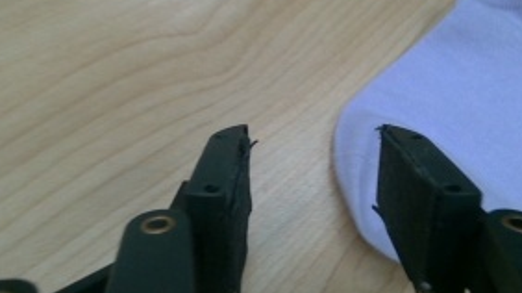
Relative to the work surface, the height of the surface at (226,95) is 0 millimetres.
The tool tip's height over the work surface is 32 millimetres.
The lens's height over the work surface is 134 millimetres.
